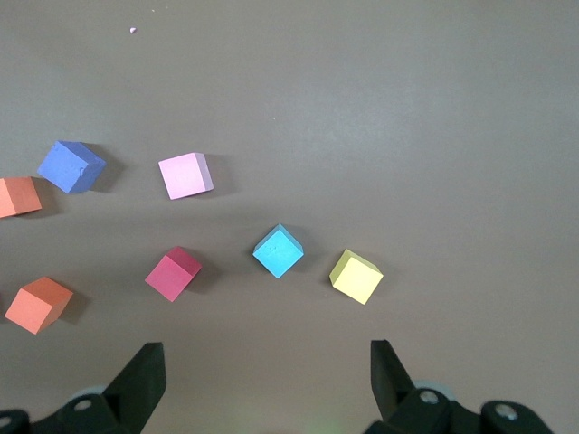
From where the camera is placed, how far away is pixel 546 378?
0.67m

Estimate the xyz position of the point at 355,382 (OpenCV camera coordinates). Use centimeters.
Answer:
(12.4, 31.6, 67.3)

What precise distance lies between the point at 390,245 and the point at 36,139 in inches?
25.35

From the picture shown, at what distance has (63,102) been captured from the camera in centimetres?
58.7

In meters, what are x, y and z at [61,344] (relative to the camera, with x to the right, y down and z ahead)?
(-0.439, 0.240, 0.660)

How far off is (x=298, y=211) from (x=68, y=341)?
0.50 meters

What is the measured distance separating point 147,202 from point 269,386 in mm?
416

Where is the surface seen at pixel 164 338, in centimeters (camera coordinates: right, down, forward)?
(-24.1, 22.7, 65.9)

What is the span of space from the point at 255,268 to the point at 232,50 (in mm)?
374

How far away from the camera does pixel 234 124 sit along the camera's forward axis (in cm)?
59.3

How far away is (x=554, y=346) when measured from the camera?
0.66 metres

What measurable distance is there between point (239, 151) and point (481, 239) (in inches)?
18.01

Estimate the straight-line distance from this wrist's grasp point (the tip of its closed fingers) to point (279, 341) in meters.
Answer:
0.52

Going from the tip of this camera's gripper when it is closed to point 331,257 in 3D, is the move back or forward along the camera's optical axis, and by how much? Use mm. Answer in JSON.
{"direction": "forward", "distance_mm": 467}

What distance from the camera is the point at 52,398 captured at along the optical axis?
26.72 inches

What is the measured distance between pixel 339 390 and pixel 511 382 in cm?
33.4

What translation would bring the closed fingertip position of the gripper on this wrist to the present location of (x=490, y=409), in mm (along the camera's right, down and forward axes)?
(67, -6, -67)

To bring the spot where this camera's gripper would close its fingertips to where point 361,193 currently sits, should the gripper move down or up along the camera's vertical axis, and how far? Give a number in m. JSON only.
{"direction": "up", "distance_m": 0.104}

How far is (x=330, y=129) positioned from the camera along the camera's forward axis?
0.59 metres

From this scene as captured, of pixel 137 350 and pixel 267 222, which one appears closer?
pixel 267 222

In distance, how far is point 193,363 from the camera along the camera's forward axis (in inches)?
26.28

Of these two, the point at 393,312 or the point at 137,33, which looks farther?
the point at 393,312

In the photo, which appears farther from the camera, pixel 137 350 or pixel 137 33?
pixel 137 350

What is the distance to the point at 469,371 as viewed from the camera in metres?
0.67

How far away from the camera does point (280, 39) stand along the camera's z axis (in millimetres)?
570
